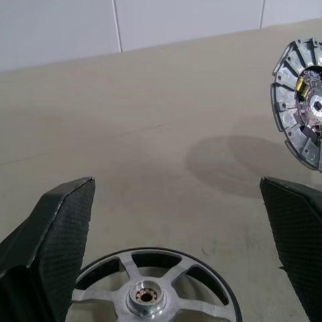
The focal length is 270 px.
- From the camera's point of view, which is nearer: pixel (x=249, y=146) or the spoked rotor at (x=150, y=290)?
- The spoked rotor at (x=150, y=290) is closer.
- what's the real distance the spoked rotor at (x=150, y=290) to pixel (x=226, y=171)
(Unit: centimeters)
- I get 13.2 centimeters.
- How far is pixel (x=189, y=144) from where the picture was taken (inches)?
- Approximately 10.3 inches.
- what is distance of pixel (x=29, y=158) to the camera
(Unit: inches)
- I'd estimate 10.1 inches.
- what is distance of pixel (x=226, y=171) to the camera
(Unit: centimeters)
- About 22.3 centimeters.
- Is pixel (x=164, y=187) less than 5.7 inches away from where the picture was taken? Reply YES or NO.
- NO
